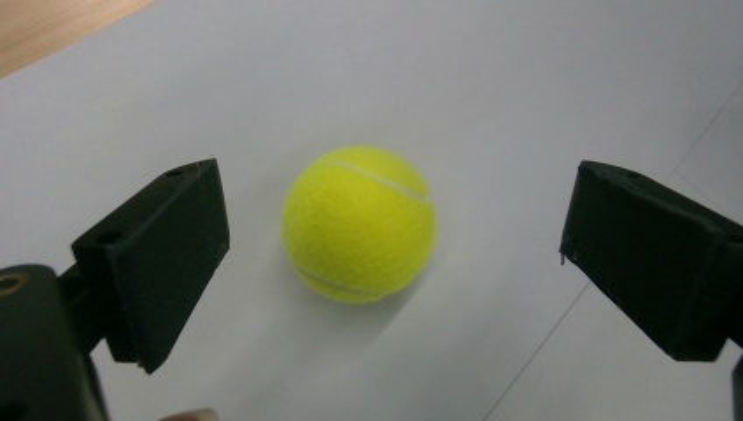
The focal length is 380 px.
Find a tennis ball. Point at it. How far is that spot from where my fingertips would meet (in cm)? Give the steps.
Where the fingertips would meet: pixel (388, 194), depth ≈ 10.8 cm
Tennis ball: pixel (360, 216), depth ≈ 13.6 cm
Forward = object depth − fingertip depth = 13.6 − 10.8 = 2.8 cm
Right of the fingertips ≈ -0.9 cm
Down from the fingertips ≈ 0.7 cm
Distance = √(forward² + right² + down²) = √(2.8² + (-0.9)² + 0.7²) = 3.0 cm
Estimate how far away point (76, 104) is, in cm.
20.1
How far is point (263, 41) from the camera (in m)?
0.231
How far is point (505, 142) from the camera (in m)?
0.230
